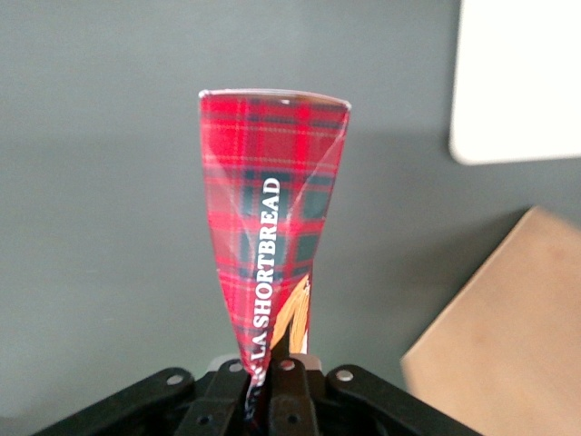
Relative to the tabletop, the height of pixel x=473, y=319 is 3 in.
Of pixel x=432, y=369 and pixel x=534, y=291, pixel x=534, y=291 is higher.
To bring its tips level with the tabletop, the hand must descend 15 in.
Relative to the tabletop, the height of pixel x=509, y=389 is 8 in.
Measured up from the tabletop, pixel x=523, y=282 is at 4 in.
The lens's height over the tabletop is 20 in.
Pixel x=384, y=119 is 0 in above the tabletop.
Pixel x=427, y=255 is 0 in above the tabletop.
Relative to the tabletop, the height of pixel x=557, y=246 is 4 in.
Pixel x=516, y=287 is 4 in above the tabletop.
